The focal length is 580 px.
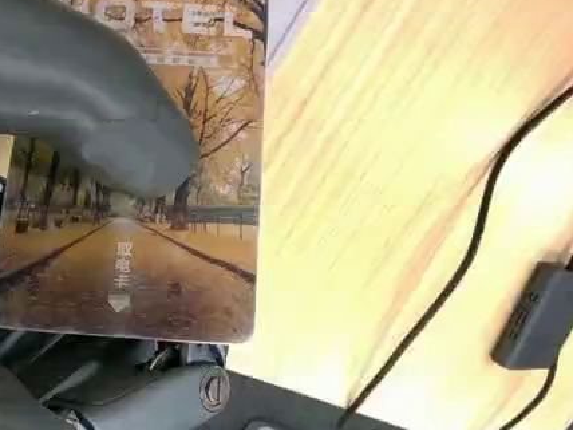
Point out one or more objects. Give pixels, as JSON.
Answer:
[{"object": "card", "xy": [133, 276]}]

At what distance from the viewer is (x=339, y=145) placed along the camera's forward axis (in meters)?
0.263

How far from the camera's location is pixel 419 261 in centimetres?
32.8

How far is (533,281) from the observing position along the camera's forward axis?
39.3 cm

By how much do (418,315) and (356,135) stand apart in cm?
13.0

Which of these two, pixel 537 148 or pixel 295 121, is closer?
pixel 295 121

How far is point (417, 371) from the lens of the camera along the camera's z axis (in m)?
0.369

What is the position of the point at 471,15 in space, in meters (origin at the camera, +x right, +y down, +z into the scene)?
(0.079, -0.087, 0.277)

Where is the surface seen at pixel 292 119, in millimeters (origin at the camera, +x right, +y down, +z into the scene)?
(1, -38, 243)

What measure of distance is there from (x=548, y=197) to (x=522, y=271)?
0.156ft

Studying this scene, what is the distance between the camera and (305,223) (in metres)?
0.271

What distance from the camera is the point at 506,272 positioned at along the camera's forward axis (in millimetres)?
374

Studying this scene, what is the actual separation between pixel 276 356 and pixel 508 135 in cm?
16.5

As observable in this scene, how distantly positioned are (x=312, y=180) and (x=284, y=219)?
21 mm

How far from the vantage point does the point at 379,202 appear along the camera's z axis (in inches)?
11.52

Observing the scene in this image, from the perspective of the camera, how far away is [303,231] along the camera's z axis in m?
0.272
